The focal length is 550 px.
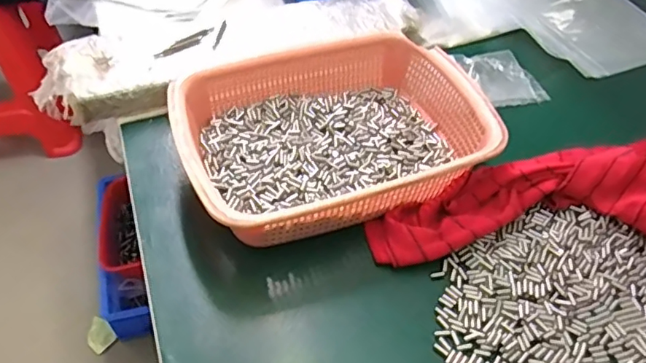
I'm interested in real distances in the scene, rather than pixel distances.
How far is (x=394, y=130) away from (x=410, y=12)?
8.32 inches

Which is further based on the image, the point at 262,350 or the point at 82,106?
the point at 82,106

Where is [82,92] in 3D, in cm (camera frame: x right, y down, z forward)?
(-25.6, -9.5, 57.9)

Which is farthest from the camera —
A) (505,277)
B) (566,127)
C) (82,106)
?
(566,127)

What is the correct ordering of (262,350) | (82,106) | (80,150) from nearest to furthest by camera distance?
(262,350), (82,106), (80,150)

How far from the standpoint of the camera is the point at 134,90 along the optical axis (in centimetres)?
59.2

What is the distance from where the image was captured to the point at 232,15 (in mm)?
710

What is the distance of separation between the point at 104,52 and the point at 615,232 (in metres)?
0.569

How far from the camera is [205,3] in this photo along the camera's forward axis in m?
0.769

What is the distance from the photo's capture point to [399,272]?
0.494 meters

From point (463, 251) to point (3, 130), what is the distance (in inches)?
54.57

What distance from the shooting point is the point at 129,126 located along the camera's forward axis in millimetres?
609

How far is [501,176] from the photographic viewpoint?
53.3cm

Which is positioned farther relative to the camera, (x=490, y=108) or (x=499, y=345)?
(x=490, y=108)

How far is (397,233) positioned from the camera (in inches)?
19.60

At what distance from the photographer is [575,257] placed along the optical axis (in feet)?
1.646

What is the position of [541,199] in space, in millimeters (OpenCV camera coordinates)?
(213, 17, 534)

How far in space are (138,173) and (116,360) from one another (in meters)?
0.782

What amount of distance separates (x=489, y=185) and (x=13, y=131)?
138.7cm

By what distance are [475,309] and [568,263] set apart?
0.343 feet

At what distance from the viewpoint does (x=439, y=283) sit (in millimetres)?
484

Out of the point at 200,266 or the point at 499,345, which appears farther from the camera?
the point at 200,266

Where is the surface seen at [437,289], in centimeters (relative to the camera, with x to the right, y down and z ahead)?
(10.1, 9.5, 48.1)
